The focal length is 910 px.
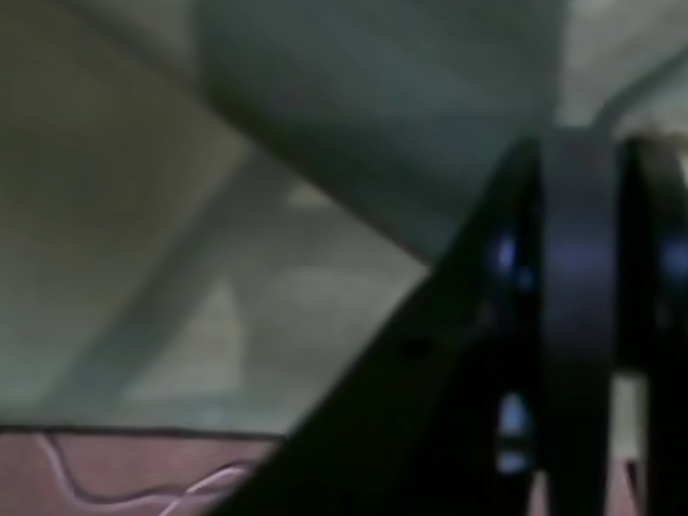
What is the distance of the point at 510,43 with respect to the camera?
5.19 inches

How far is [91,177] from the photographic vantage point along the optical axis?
0.483 feet

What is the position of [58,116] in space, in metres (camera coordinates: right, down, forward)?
(-0.037, -0.020, 0.143)

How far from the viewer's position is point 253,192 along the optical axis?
14.7 cm

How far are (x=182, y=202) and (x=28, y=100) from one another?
0.078 ft

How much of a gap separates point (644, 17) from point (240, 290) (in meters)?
0.077

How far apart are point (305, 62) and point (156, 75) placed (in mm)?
20

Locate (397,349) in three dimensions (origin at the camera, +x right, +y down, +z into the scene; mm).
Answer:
(5, 8, 82)

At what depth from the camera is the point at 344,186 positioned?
144mm

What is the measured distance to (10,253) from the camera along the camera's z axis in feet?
0.507

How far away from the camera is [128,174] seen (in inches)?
5.78

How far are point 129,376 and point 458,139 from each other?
68 mm

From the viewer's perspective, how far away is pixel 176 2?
131mm

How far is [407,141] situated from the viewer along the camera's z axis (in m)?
0.139

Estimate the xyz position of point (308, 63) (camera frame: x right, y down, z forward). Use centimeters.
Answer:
(-0.4, -2.7, 13.4)

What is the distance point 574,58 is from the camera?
13.2cm
